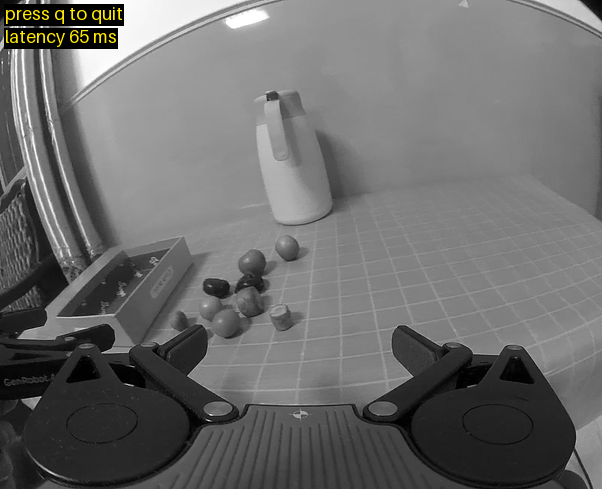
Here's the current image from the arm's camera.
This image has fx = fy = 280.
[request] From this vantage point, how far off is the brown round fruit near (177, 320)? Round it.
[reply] 32 centimetres
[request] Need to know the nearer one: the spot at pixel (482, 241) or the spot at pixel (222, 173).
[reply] the spot at pixel (482, 241)
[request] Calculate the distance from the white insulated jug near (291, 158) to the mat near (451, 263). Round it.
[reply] 32 centimetres
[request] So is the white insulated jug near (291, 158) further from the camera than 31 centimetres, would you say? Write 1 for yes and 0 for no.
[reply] 1
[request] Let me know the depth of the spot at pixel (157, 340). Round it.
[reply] 32 centimetres
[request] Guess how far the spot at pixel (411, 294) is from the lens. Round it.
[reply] 29 centimetres
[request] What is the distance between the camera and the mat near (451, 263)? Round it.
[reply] 32 centimetres
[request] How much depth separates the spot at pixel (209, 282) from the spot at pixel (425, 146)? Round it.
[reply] 20 centimetres
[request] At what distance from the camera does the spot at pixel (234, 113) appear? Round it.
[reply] 59 centimetres
